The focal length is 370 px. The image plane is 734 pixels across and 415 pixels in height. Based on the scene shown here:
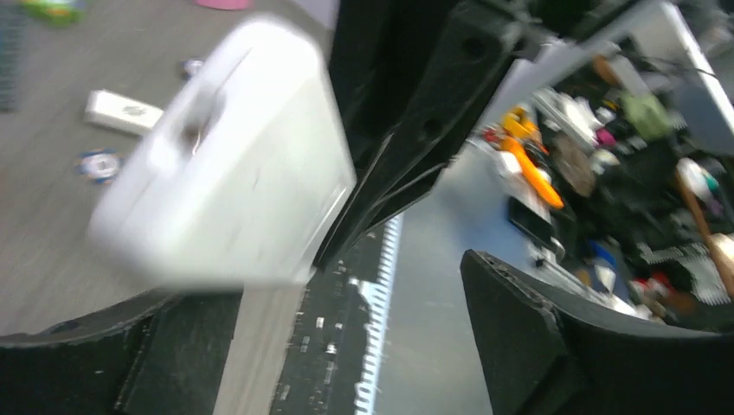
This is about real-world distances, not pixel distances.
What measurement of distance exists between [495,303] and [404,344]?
43.6 cm

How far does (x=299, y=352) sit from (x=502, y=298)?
365 mm

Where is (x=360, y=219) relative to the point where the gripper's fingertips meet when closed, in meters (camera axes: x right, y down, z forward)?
(0.000, -0.014, 0.012)

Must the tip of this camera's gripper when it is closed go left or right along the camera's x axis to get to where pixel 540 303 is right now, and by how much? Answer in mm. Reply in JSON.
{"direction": "right", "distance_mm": 45}

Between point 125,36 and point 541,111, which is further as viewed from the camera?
point 541,111

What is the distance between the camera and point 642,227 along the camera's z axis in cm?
270.0

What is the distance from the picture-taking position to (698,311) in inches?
33.93

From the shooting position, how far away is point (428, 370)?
0.527 metres

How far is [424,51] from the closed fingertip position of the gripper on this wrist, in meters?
0.086

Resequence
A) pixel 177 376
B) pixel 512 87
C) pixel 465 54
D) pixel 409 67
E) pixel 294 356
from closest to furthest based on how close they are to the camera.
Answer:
pixel 177 376, pixel 465 54, pixel 409 67, pixel 294 356, pixel 512 87

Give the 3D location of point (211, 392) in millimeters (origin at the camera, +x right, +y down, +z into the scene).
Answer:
(-47, 55, 111)

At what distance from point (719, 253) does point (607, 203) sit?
2.108 feet

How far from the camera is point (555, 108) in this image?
1306 millimetres

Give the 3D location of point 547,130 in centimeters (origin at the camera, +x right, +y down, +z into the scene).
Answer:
(66.1, -28.4, 136.2)

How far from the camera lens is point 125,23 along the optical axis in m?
0.465

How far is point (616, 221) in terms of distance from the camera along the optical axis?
8.794ft

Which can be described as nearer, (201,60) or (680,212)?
(201,60)

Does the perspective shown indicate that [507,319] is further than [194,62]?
No

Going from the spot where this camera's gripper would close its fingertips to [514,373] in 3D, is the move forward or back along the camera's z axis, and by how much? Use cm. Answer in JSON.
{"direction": "back", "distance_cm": 4.7}

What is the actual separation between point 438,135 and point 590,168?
1.948 metres

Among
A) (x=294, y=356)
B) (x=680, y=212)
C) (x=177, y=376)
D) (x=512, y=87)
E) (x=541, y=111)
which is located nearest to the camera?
(x=177, y=376)

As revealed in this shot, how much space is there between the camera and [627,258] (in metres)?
3.042

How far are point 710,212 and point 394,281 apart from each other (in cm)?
283.5

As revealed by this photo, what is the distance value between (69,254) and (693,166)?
3.191m

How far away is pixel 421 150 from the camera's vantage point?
150 mm

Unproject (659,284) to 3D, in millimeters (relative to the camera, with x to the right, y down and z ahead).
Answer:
(2494, 647, 3156)

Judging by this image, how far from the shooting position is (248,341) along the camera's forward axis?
400 mm
